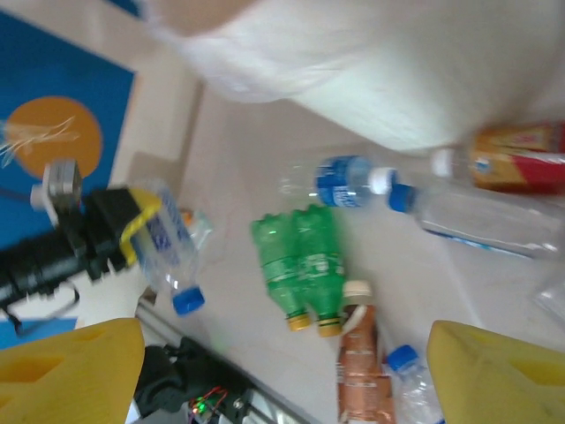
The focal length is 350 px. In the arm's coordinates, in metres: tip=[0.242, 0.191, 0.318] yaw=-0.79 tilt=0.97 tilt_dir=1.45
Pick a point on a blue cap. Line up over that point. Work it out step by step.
Blue cap: at (187, 300)
Spot straight below the gripper: (511, 309)
Offset right in the image ≈ -0.257 m
Offset up in the image ≈ 0.005 m
Image right, in the arm's axes = (cos(yaw), sin(yaw)) = (cos(-0.79), sin(-0.79)) = (0.704, -0.710)
Image up, in the arm's axes = (-sin(yaw), cos(yaw)) = (0.710, 0.704)
Move = offset right * image right + offset up * image up = -0.257 * (0.704, -0.710) + 0.005 * (0.710, 0.704) = (-0.177, 0.186) m
Goal = tip + move = (0.242, 0.191) + (-0.177, 0.186) = (0.065, 0.377) m
Length of the move = sqrt((-0.177)^2 + 0.186^2) = 0.257 m
Lined up to begin with (within 0.02 m)? 0.257 >= 0.02, so no
